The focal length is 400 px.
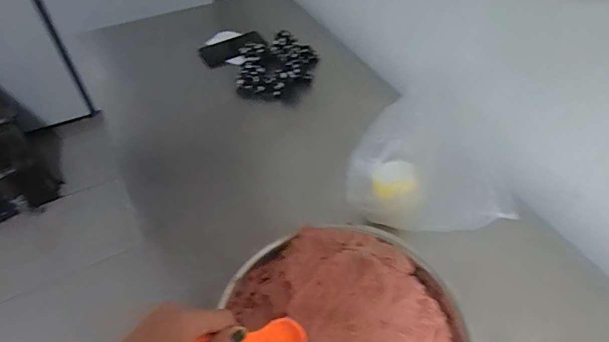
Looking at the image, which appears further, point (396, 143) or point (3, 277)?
point (3, 277)

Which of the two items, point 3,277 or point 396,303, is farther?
point 3,277

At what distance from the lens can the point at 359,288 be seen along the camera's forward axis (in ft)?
1.435

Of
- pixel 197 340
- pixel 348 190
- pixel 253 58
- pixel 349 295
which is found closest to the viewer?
pixel 197 340

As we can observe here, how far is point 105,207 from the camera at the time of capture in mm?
1656

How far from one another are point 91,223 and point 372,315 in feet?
5.082

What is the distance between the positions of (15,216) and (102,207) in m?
0.300

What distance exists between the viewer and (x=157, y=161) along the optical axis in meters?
1.736

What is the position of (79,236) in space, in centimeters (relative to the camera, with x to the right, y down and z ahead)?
(-91.6, 26.9, 163.2)

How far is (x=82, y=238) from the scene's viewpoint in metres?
1.637

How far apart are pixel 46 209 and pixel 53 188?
0.285 feet

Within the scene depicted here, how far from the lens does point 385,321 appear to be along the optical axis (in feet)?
1.408

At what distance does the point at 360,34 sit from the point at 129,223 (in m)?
1.234

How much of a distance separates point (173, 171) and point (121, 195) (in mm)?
244

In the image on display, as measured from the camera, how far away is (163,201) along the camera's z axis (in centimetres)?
175.8

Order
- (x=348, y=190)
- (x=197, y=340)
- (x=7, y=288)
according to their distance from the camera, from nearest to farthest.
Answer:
1. (x=197, y=340)
2. (x=348, y=190)
3. (x=7, y=288)

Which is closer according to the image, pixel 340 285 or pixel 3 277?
pixel 340 285

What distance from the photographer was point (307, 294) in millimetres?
426

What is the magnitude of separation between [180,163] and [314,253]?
1382mm

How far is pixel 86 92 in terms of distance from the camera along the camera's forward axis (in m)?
1.748

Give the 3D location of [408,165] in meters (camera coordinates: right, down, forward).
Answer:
(0.162, -0.009, 0.622)

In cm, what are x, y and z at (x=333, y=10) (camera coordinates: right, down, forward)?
(11.7, -65.1, 162.8)

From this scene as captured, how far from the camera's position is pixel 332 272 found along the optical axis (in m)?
0.448
